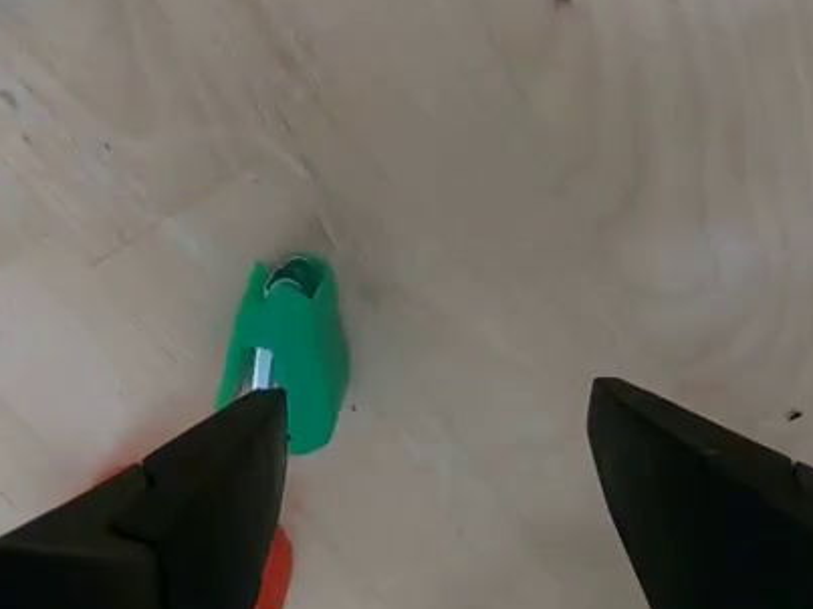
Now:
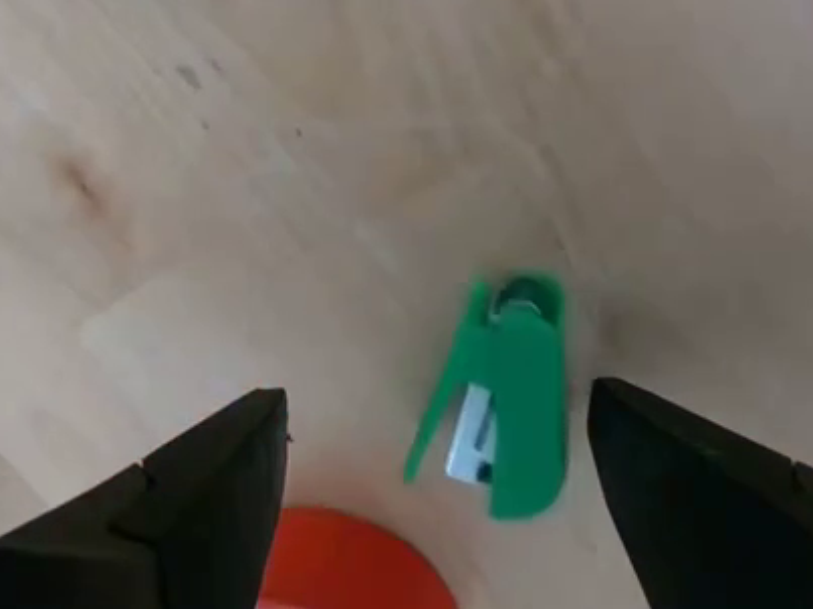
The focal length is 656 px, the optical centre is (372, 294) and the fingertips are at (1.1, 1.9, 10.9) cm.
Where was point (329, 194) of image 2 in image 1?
[137, 195]
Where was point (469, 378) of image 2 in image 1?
[255, 343]
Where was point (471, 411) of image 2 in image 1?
[260, 371]
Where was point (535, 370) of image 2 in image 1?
[299, 334]
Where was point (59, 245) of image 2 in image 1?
out of view
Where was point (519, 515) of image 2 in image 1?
[303, 452]
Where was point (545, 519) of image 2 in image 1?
[321, 454]
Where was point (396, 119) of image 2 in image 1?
[185, 135]
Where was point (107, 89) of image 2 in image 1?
out of view
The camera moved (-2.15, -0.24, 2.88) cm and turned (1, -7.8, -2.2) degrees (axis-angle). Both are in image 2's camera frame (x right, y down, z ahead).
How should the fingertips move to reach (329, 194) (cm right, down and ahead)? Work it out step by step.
Match in image 1: (137, 195)
Lens distortion: small
Without the rotation = (137, 195) rotated by (-1, 7.8, 2.2) degrees = (238, 203)
Disparity in x = 238 - 329 = -91 px
Pixels from centre = 238 - 372 = -134 px
Depth = (focal length * move right - pixels from centre * move ahead) / disparity = (656 * (-2.15) - (-134) * 2.88) / (-91) = (-1410.4 - (-385.92)) / (-91) = -1024.48 / (-91) = 11.3 cm
Right of the camera = (x - centre x) * depth / focal length = (329 - 372) * 11.3 / 656 = -0.7 cm
Down from the camera = (y - centre y) * depth / focal length = (194 - 294) * 11.3 / 656 = -1.7 cm
Offset = (right, down, depth) - fingertips = (-0.7, -1.7, 11.3) - (1.1, 1.9, 10.9) = (-1.8, -3.6, 0.4) cm
Between the fingers? no
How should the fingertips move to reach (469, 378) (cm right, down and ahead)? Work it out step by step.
Match in image 1: (255, 343)
Lens distortion: small
Without the rotation = (255, 343) rotated by (-1, 7.8, 2.2) degrees = (343, 351)
Disparity in x = 343 - 469 = -126 px
Pixels from centre = 343 - 372 = -29 px
Depth = (focal length * move right - pixels from centre * move ahead) / disparity = (656 * (-2.15) - (-29) * 2.88) / (-126) = (-1410.4 - (-83.52)) / (-126) = -1326.88 / (-126) = 10.5 cm
Right of the camera = (x - centre x) * depth / focal length = (469 - 372) * 10.5 / 656 = 1.6 cm
Down from the camera = (y - centre y) * depth / focal length = (378 - 294) * 10.5 / 656 = 1.3 cm
Offset = (right, down, depth) - fingertips = (1.6, 1.3, 10.5) - (1.1, 1.9, 10.9) = (0.5, -0.6, -0.4) cm
Between the fingers? yes
